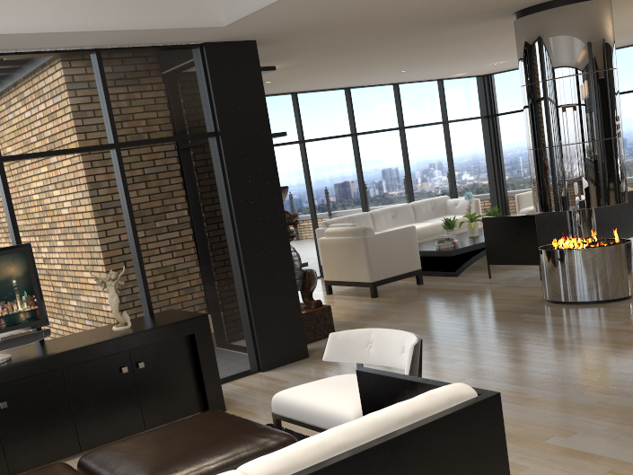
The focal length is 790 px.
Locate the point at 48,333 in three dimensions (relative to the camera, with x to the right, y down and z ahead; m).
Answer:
(-1.81, 0.65, 5.36)

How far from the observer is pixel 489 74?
13988 millimetres

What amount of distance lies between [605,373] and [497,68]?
29.1 ft

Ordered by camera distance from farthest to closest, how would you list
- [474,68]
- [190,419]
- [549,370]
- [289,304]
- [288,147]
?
[474,68] > [288,147] > [289,304] > [549,370] > [190,419]

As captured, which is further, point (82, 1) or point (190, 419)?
point (82, 1)

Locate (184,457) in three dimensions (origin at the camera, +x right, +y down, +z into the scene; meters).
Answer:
(-0.59, 0.98, 3.49)

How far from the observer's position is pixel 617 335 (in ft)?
20.0

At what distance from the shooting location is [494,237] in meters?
9.38

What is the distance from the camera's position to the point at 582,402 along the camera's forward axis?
471cm

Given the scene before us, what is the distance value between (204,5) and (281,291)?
2375mm

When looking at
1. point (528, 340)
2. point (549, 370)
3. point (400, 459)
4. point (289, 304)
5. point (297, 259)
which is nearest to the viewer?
point (400, 459)

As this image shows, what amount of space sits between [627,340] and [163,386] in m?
3.46

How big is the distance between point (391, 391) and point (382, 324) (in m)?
4.64

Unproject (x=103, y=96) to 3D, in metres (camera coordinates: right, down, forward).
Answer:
(-1.58, -1.04, 6.09)

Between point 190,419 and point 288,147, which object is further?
point 288,147

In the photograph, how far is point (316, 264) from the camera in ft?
39.4

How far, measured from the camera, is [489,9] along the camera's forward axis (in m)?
7.07

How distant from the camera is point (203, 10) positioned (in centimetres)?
589

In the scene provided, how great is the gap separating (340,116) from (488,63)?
2.33 meters

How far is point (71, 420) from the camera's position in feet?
17.1

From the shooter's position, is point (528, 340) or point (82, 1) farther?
point (528, 340)

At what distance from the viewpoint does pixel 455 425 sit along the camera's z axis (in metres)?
2.69

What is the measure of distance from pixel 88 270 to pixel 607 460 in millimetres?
3943
